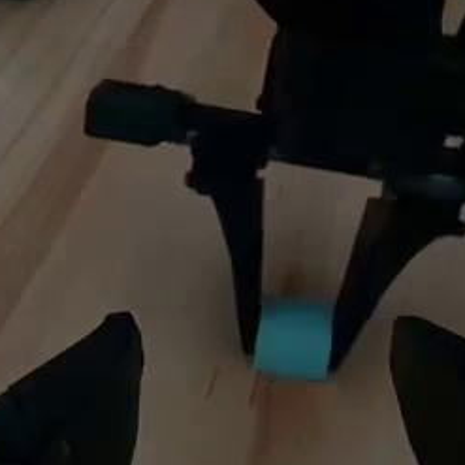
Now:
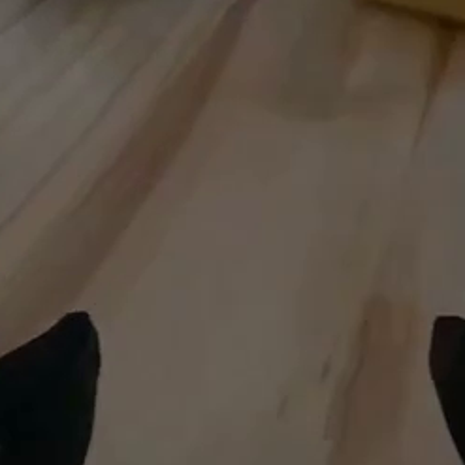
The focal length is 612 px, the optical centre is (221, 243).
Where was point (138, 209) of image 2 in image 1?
[66, 214]
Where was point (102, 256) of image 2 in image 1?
[35, 262]
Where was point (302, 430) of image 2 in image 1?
[230, 401]
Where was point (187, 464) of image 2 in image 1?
hidden
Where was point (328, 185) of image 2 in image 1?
hidden
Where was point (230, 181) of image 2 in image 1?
[152, 180]
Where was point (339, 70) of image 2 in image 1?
[250, 66]
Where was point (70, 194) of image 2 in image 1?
[0, 206]
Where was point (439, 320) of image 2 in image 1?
on the gripper
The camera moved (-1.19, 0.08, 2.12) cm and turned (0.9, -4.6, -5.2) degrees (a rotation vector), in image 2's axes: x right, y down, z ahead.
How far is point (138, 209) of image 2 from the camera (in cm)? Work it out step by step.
Same point in image 1: (66, 214)
Lens distortion: small
Without the rotation = (66, 214) rotated by (-0.9, 4.6, 5.2) degrees = (120, 213)
Parallax in x = 120 − 138 = -18 px
Pixels from centre = 120 − 221 = -101 px
Depth = (focal length × move right − pixels from centre × move ahead) / parallax = (612 × (-1.19) − (-101) × 2.12) / (-18) = (-728.28 − (-214.12)) / (-18) = -514.16 / (-18) = 28.6 cm
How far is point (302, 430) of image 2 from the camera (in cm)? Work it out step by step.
Same point in image 1: (230, 401)
Lens distortion: small
Without the rotation = (230, 401) rotated by (-0.9, 4.6, 5.2) degrees = (264, 414)
Parallax in x = 264 − 302 = -38 px
Pixels from centre = 264 − 221 = 43 px
Depth = (focal length × move right − pixels from centre × move ahead) / parallax = (612 × (-1.19) − 43 × 2.12) / (-38) = (-728.28 − 91.16) / (-38) = -819.44 / (-38) = 21.6 cm
